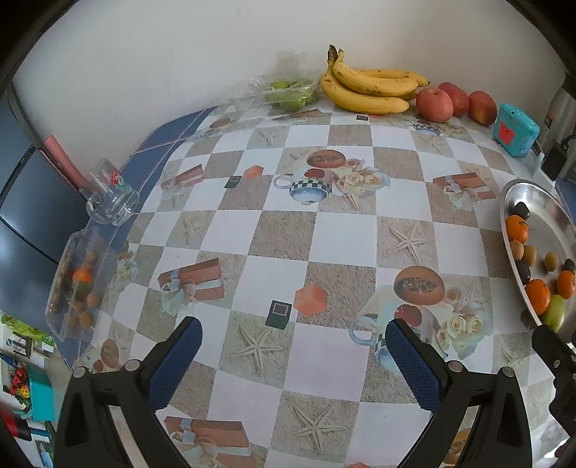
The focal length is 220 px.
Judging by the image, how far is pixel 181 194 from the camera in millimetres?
319

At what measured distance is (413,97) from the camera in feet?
1.025

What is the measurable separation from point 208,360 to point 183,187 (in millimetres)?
274

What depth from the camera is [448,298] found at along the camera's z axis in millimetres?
169

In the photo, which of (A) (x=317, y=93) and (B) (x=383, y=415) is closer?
(B) (x=383, y=415)

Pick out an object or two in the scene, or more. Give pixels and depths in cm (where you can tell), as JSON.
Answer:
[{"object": "clear fruit box", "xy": [77, 284]}, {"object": "checkered tablecloth", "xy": [280, 234], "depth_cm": 24.2}, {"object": "tray", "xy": [539, 201]}, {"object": "glass mug", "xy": [112, 196]}]

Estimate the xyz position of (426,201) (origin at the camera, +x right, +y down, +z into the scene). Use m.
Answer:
(0.160, -0.062, 0.222)

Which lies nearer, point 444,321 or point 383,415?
point 383,415

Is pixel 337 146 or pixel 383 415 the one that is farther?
pixel 337 146

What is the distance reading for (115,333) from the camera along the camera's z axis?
0.737ft

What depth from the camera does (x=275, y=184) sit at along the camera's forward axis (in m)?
0.281

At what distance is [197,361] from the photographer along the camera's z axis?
0.191 metres

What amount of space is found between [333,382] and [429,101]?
1.437ft

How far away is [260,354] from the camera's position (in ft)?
0.605

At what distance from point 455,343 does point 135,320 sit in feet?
1.189

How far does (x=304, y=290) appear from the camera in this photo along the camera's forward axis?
0.206m

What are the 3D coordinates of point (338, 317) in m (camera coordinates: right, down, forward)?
(0.041, 0.056, 0.186)

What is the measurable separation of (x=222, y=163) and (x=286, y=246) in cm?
20.2
